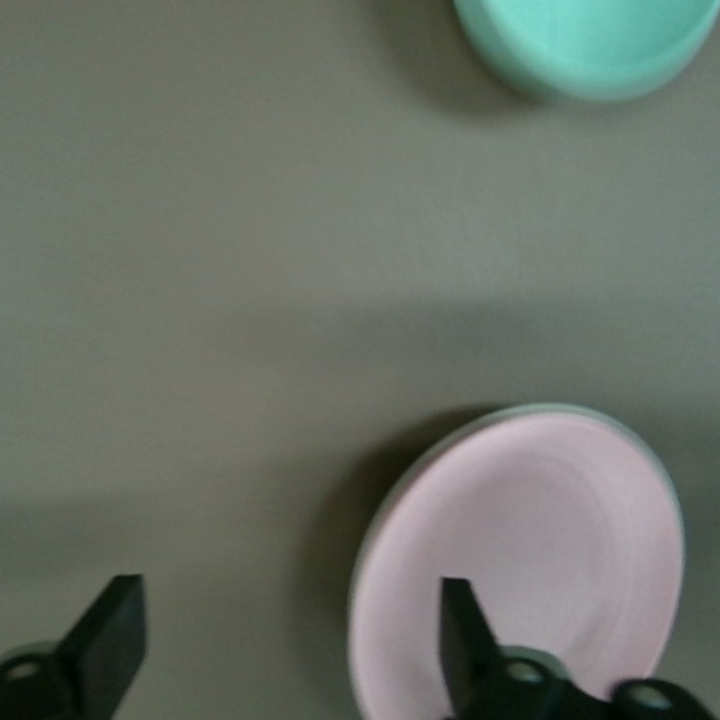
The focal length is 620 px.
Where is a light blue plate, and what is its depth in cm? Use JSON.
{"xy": [581, 48], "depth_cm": 28.9}
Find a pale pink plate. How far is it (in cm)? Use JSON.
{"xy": [545, 503], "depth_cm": 32.0}
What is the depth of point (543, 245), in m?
0.325
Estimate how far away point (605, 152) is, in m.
0.325
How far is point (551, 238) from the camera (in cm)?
32.6
